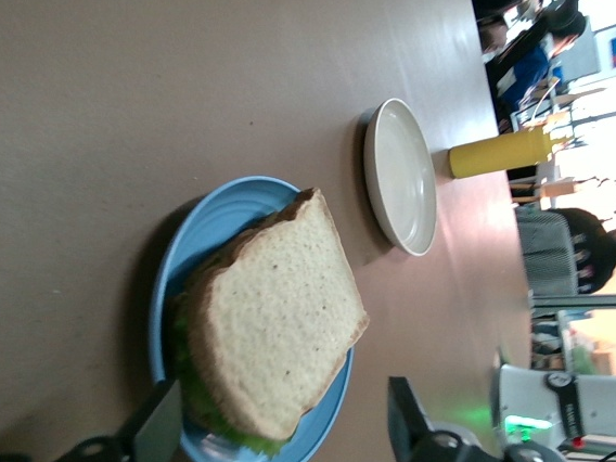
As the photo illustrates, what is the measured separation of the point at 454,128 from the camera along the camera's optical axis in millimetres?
903

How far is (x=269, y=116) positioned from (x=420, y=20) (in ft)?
1.894

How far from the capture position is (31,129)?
0.202m

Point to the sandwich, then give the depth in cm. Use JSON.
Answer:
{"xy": [278, 317], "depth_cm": 25.0}

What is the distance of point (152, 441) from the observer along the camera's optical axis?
12.6 centimetres

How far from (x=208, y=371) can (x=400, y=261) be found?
0.382 metres

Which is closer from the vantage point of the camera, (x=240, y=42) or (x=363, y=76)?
(x=240, y=42)

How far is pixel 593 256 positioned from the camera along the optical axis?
2.121 m

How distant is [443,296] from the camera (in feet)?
2.238

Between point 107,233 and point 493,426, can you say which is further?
point 493,426

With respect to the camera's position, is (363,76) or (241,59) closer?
(241,59)

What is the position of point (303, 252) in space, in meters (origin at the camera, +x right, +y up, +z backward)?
(-0.003, -0.014, -0.280)

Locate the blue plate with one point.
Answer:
(195,231)

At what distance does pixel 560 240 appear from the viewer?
206.0cm

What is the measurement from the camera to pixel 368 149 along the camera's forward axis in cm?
47.9

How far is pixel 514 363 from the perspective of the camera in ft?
3.656

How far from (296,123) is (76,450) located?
12.93 inches

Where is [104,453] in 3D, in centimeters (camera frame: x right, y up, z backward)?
(-5.2, -5.7, -10.6)

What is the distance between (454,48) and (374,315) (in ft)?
2.673
